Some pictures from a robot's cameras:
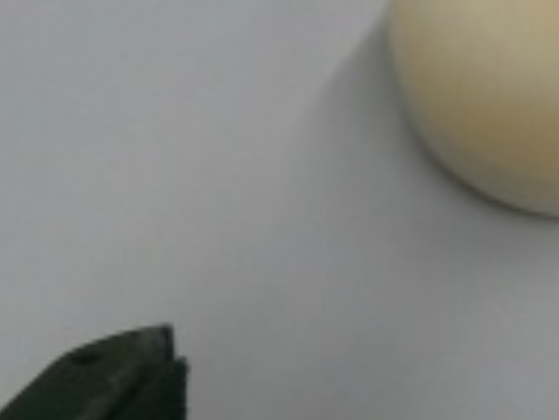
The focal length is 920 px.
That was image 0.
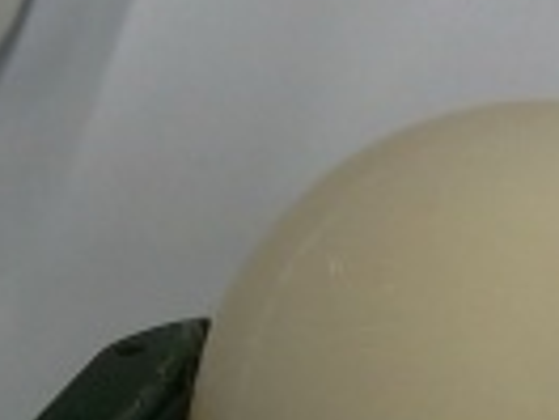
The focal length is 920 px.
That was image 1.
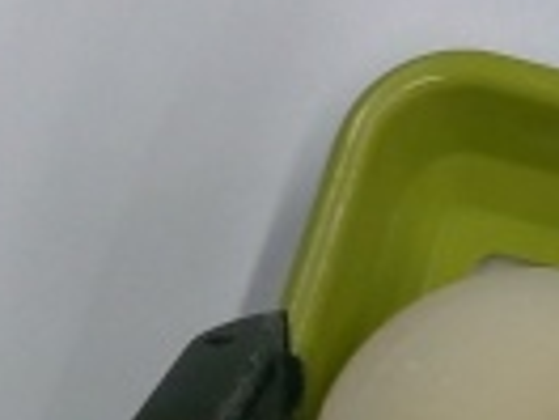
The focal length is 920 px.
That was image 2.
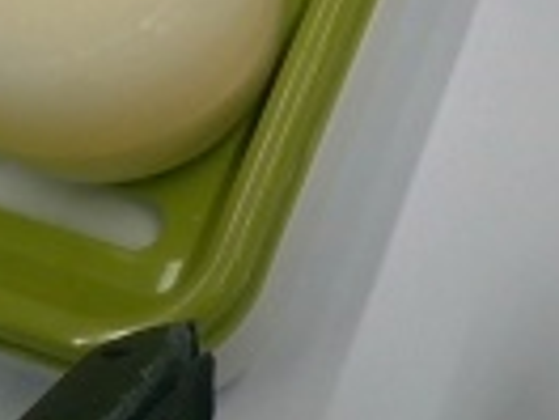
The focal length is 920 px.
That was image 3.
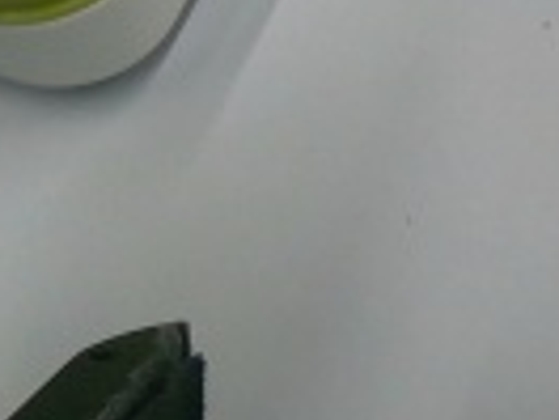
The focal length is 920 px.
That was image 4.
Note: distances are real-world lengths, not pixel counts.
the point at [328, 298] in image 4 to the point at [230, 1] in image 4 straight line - 2.8 in
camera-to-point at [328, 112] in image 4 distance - 7.3 in
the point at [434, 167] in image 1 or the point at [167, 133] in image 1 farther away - the point at [167, 133] in image 1
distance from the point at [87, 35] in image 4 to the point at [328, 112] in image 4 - 1.8 in
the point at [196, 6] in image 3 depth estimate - 5.9 in
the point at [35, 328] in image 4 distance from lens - 6.8 in
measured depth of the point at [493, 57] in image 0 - 5.7 in
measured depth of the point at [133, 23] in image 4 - 7.1 in
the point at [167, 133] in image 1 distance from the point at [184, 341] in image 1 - 2.9 in
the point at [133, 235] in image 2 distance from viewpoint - 7.4 in
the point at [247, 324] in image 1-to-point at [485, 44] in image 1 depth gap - 2.9 in
